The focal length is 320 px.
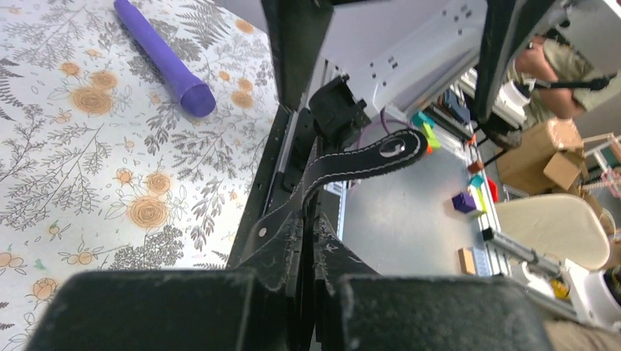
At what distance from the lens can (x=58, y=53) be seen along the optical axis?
1.362 ft

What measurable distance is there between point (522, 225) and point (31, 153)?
1.68 m

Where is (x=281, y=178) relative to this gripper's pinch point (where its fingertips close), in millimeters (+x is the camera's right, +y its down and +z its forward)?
(-46, -20, 351)

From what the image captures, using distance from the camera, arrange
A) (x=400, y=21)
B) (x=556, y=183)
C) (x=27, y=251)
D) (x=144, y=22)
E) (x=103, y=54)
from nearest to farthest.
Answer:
(x=27, y=251) → (x=103, y=54) → (x=144, y=22) → (x=400, y=21) → (x=556, y=183)

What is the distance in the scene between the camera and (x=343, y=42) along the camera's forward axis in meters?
0.73

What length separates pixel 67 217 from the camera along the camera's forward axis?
327mm

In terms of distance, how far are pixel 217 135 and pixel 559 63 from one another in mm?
1313

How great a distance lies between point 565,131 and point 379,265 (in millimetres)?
3196

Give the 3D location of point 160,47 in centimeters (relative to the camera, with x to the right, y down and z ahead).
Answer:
(-22.9, -19.8, 47.0)

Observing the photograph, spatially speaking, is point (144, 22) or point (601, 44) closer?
point (144, 22)

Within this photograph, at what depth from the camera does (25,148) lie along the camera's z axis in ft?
1.11

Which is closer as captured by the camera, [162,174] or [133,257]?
[133,257]

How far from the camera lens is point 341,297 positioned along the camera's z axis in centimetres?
3.7

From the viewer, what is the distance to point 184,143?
445mm

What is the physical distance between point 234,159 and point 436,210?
1.459 ft

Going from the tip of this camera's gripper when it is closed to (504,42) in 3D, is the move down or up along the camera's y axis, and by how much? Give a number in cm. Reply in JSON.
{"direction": "up", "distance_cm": 6.3}

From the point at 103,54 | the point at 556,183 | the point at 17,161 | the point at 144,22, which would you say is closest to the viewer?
the point at 17,161

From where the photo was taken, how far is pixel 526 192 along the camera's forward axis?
9.698ft

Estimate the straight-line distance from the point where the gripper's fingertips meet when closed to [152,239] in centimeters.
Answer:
28.2

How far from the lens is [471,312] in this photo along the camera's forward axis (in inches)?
1.23

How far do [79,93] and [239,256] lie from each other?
294 mm

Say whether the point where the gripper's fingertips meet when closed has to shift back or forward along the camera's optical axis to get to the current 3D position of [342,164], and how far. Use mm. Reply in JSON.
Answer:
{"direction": "back", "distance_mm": 25}

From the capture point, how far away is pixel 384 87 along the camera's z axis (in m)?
0.42

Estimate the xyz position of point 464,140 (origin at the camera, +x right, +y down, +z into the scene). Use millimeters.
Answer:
(454, -116, 932)

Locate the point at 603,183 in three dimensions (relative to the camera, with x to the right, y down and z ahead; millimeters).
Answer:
(3006, 52, 3218)

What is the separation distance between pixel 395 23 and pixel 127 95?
541 millimetres
